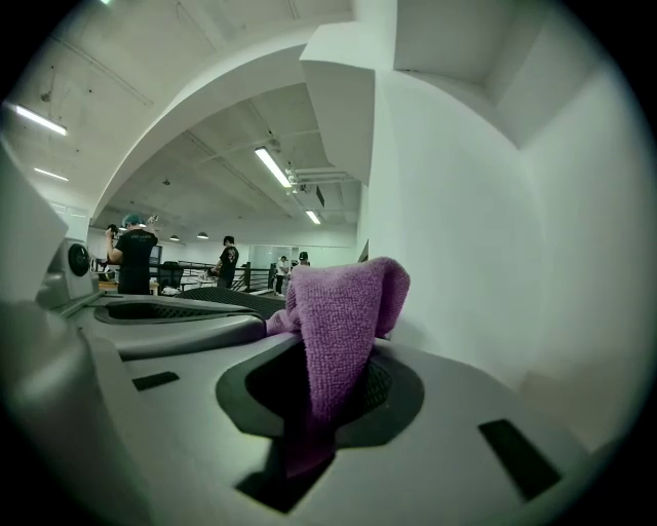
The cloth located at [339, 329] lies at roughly 7cm from the camera.
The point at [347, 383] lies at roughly 6cm from the camera.
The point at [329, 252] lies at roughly 492cm from the camera.
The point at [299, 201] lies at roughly 365cm from the camera.
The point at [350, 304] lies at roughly 7cm from the camera.
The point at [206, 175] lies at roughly 283cm from the camera.
